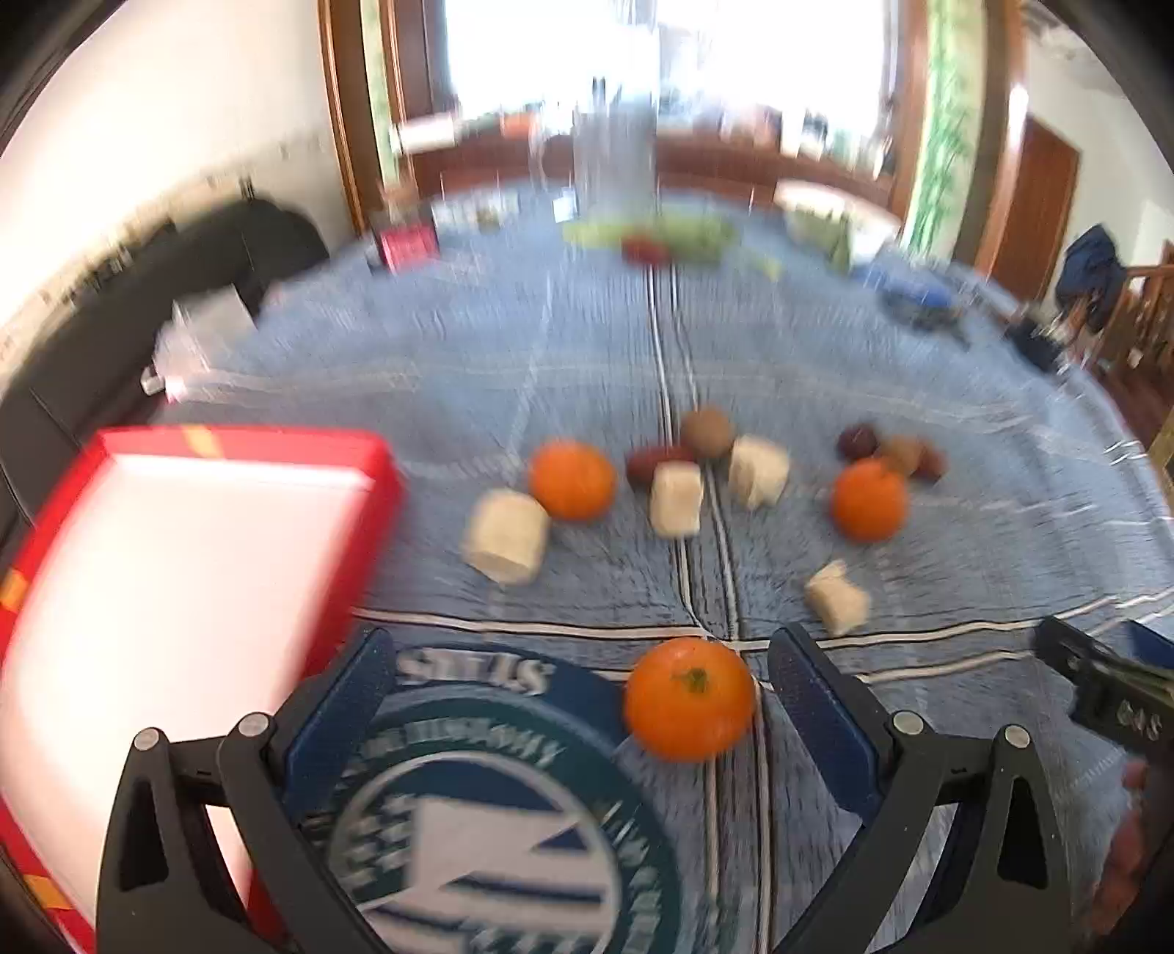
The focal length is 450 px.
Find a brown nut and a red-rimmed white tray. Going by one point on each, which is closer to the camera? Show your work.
Brown nut: pixel (706, 432), depth ~ 17.6 cm
Red-rimmed white tray: pixel (226, 551), depth ~ 15.2 cm
Comparison: 15.2 < 17.6
Answer: red-rimmed white tray
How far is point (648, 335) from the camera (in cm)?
25.8
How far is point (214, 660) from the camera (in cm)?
11.9
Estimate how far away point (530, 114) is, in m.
0.84
